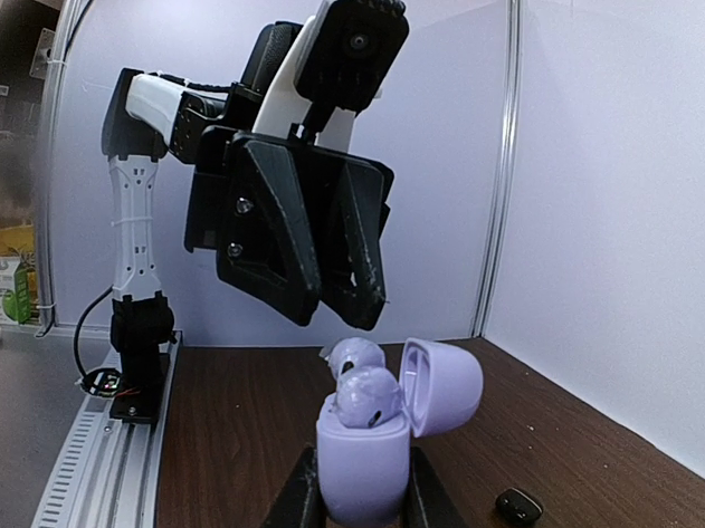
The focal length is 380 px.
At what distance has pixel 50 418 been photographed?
0.364 meters

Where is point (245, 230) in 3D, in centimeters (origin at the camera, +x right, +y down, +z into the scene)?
(-4.6, -1.4, 16.0)

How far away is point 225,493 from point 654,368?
668 millimetres

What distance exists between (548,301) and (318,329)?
1.643 feet

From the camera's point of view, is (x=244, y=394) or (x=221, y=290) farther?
(x=221, y=290)

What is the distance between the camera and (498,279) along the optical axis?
912 mm

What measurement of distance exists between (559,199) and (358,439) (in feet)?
2.668

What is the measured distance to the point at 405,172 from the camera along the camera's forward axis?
2.632ft

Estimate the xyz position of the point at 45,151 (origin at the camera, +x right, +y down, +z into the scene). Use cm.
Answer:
(-58.3, -21.3, 53.1)

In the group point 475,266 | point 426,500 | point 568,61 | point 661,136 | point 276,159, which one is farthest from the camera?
point 475,266

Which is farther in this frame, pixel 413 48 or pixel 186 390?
pixel 413 48

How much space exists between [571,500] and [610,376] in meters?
0.319

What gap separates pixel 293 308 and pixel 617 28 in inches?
33.09

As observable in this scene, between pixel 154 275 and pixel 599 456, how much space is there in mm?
689

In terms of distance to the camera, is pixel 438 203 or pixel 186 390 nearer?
pixel 186 390

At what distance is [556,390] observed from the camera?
64.4 cm

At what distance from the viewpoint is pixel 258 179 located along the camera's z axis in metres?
0.138

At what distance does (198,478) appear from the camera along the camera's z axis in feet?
1.155

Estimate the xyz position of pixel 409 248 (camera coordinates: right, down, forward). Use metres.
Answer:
(0.128, -0.035, 0.847)

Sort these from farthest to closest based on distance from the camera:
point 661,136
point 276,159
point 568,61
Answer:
point 568,61, point 661,136, point 276,159

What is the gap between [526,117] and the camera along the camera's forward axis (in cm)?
81.0

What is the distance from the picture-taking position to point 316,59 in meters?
0.148

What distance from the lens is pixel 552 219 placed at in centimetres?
74.5
